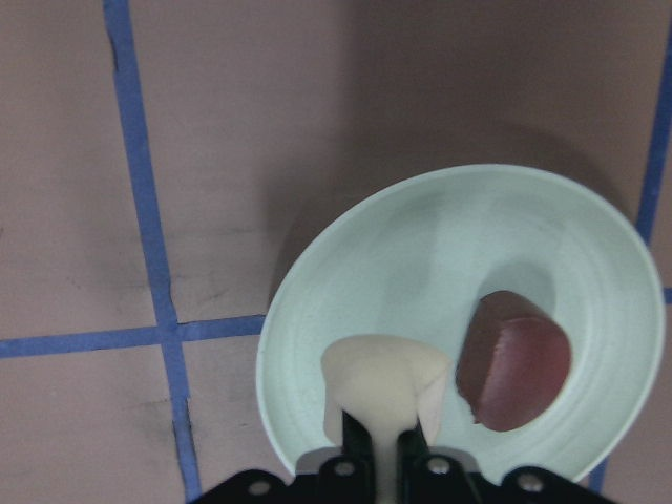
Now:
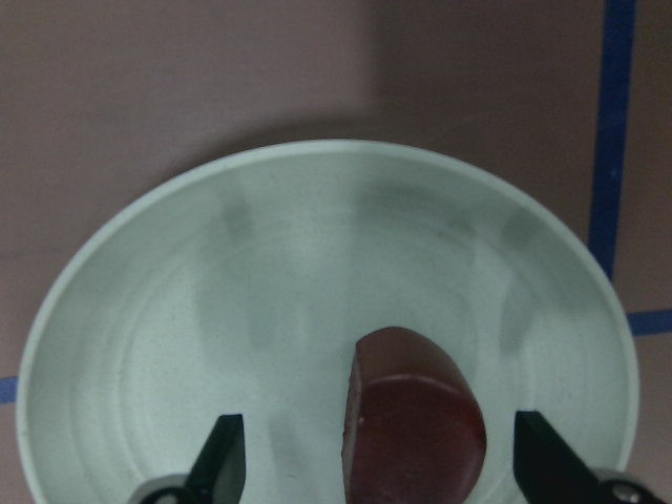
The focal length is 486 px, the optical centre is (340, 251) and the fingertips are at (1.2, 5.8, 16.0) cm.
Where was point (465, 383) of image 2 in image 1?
[558, 327]
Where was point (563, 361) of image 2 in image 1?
[611, 319]
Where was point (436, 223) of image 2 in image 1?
[538, 220]
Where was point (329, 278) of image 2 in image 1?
[461, 255]
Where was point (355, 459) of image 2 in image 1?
[488, 374]
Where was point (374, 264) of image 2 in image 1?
[493, 246]
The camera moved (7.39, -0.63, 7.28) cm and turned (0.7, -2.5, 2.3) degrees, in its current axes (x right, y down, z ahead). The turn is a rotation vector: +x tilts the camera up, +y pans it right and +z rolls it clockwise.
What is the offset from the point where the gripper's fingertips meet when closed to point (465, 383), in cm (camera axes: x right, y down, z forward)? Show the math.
In image 1: (558, 327)
Lens distortion: small
Corrected for the turn = (558, 327) rotated by (-0.7, 2.5, -2.3) degrees = (588, 325)
Shift in x = 588 - 465 = 123 px
Pixels from centre = 588 - 340 = 248 px
Depth = (focal length × move right - pixels from centre × move ahead) / shift = (486 × 7.39 - 248 × 7.28) / 123 = (3591.54 - 1805.44) / 123 = 1786.1 / 123 = 14.5 cm
Right of the camera = (x - centre x) × depth / focal length = (465 - 340) × 14.5 / 486 = 3.7 cm
Down from the camera = (y - centre y) × depth / focal length = (383 - 251) × 14.5 / 486 = 3.9 cm
Offset = (right, down, depth) - fingertips = (3.7, 3.9, 14.5) - (1.2, 5.8, 16.0) = (2.5, -1.9, -1.5) cm
Is that point where the fingertips would close? no
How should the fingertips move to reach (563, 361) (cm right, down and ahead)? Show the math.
In image 1: (611, 319)
Lens distortion: small
Corrected for the turn = (611, 319) rotated by (-0.7, 2.5, -2.3) degrees = (643, 315)
Shift in x = 643 - 563 = 80 px
Pixels from centre = 643 - 340 = 303 px
Depth = (focal length × move right - pixels from centre × move ahead) / shift = (486 × 7.39 - 303 × 7.28) / 80 = (3591.54 - 2205.84) / 80 = 1385.7 / 80 = 17.3 cm
Right of the camera = (x - centre x) × depth / focal length = (563 - 340) × 17.3 / 486 = 7.9 cm
Down from the camera = (y - centre y) × depth / focal length = (361 - 251) × 17.3 / 486 = 3.9 cm
Offset = (right, down, depth) - fingertips = (7.9, 3.9, 17.3) - (1.2, 5.8, 16.0) = (6.7, -1.9, 1.3) cm
Is that point where the fingertips would close? no
